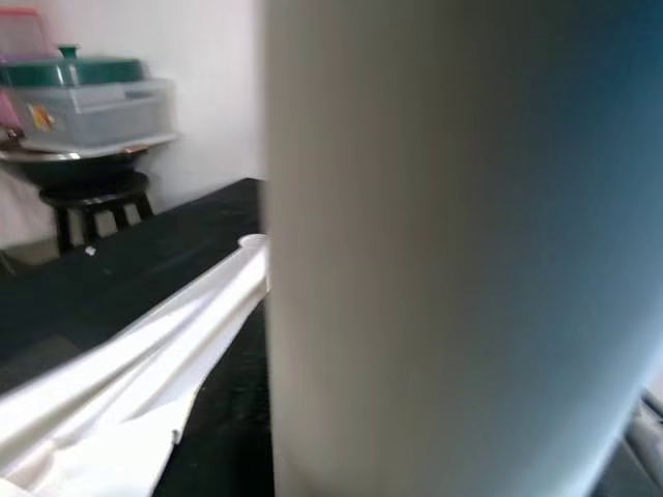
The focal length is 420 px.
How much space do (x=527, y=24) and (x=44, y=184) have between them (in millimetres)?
1024

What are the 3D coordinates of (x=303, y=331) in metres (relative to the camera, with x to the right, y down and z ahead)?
(-0.005, 0.012, 0.064)

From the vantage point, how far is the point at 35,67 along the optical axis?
30.35 inches

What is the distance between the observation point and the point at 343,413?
0.064 meters

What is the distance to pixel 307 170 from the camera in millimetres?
56

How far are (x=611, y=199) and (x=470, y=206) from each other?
16mm

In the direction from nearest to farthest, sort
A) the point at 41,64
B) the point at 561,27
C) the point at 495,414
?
the point at 561,27 < the point at 495,414 < the point at 41,64

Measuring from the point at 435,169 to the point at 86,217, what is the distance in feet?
3.330

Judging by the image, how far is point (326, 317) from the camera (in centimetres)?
6.1

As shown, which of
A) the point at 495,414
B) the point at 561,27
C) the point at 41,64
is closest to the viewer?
the point at 561,27

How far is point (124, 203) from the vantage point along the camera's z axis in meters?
0.915

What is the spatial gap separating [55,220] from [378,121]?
3.364 feet

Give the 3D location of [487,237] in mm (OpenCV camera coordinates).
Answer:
(18, -1, 52)

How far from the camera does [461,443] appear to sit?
6.4 centimetres

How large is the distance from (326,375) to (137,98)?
996mm

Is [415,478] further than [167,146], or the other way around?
[167,146]

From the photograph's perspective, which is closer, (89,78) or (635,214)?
(635,214)

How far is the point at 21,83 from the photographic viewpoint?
2.611 feet

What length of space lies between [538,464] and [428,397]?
2.3 centimetres

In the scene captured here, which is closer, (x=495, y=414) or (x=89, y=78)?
(x=495, y=414)

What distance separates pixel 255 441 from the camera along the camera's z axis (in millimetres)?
65

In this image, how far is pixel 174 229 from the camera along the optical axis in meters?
0.795

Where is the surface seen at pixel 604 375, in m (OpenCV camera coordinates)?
(0.039, 0.018, 0.061)
